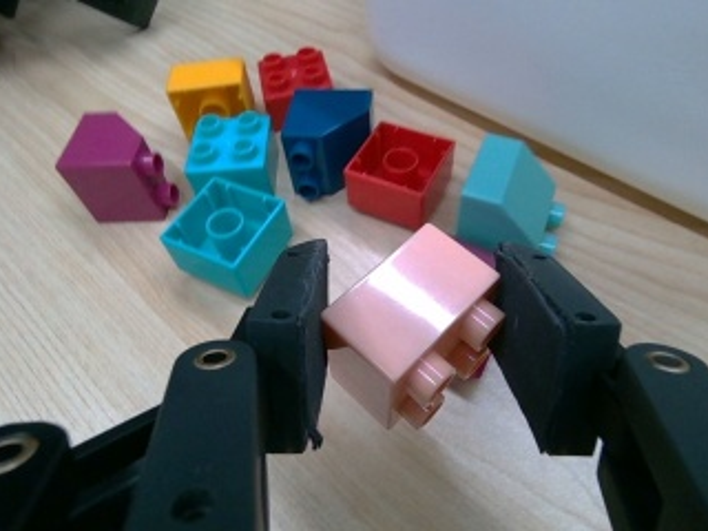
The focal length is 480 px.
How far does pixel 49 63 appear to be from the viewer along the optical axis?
0.280 m

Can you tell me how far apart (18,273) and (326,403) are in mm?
134

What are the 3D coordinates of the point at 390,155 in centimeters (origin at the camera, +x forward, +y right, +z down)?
(18.0, 1.4, -4.1)

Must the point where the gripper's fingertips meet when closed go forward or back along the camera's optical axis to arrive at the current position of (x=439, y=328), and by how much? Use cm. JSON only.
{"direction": "back", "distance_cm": 2.0}

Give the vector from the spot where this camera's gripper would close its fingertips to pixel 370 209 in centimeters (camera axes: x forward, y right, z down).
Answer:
(7.1, -0.7, -2.8)

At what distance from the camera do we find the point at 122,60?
0.904 feet

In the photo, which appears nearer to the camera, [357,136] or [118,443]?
[118,443]

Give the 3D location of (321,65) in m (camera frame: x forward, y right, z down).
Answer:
(0.222, -0.014, -0.092)

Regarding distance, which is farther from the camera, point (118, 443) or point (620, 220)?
point (620, 220)

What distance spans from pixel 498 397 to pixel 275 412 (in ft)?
0.292

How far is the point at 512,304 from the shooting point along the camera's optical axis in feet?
0.303

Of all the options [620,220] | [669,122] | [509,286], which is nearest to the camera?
[509,286]

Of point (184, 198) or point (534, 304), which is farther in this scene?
point (184, 198)

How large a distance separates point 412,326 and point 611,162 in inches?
5.06

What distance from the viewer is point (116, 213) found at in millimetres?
196

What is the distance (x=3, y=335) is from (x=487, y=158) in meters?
0.181

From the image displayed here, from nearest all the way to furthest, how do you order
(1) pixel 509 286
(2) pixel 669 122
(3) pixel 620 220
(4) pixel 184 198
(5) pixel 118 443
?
(5) pixel 118 443, (1) pixel 509 286, (2) pixel 669 122, (3) pixel 620 220, (4) pixel 184 198

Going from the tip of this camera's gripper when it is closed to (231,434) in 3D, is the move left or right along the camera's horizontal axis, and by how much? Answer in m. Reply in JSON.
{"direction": "left", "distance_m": 0.028}

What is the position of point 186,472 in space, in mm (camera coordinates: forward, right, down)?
(51, -17, 22)

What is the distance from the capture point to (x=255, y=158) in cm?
18.9

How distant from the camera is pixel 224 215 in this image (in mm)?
171

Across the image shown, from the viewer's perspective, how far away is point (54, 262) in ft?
0.630

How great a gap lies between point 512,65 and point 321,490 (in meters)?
0.160

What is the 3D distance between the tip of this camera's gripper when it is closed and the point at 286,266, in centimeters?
3.3

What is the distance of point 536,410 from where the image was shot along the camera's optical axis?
81 mm

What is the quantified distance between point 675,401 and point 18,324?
0.200 metres

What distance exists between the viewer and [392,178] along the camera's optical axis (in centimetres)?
17.6
